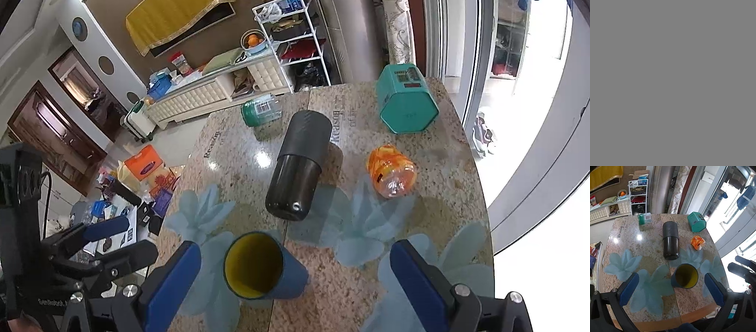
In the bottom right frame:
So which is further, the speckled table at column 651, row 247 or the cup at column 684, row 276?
speckled table
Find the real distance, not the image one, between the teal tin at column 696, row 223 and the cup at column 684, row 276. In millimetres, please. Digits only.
290
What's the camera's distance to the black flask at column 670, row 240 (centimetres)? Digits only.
32.3
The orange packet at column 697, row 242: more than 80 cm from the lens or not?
no
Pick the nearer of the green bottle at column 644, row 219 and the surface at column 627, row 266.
surface at column 627, row 266
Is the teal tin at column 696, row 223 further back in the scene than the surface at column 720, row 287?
yes
